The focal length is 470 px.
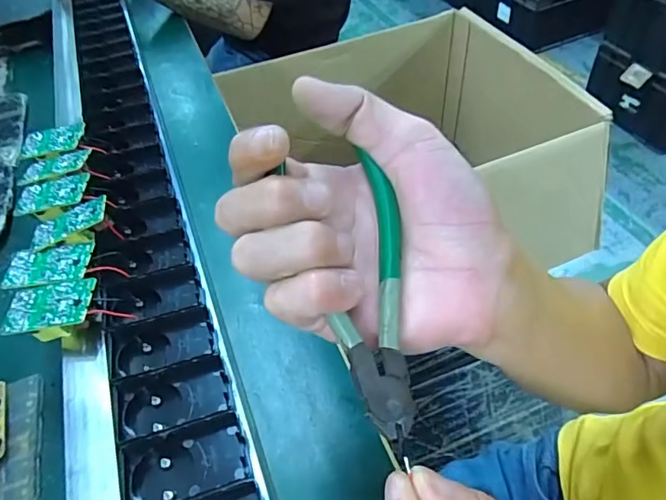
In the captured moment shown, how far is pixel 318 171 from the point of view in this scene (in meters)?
0.23

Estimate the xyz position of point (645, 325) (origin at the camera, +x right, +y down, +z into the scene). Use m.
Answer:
(0.203, 0.049, 0.308)

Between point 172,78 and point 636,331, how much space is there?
0.69 meters

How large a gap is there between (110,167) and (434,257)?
0.39m

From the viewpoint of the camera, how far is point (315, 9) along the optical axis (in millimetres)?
983

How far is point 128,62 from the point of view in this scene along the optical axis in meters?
0.60

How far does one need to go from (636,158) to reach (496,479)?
1545 millimetres

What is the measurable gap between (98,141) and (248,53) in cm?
63.9

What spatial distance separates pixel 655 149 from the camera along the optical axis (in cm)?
164.8

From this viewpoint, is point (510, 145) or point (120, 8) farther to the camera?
point (510, 145)

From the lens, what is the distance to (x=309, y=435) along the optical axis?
0.36 m

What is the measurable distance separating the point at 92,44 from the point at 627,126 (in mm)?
1756

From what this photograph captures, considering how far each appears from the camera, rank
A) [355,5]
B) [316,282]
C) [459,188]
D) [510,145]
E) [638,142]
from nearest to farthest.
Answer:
[316,282] → [459,188] → [510,145] → [638,142] → [355,5]

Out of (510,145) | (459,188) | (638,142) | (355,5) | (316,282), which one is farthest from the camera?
(355,5)

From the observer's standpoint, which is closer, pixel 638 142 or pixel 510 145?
pixel 510 145

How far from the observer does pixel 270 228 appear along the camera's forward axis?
19.3cm

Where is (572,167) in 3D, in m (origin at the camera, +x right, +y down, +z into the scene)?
(0.310, -0.107, 0.611)

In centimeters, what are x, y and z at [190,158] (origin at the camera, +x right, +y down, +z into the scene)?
(-17.7, -11.4, 58.4)

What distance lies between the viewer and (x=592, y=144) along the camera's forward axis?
24.07 inches

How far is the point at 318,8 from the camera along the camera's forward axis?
3.299ft

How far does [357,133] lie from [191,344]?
0.20 m

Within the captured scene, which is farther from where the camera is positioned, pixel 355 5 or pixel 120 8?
pixel 355 5

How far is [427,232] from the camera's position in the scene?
0.21m
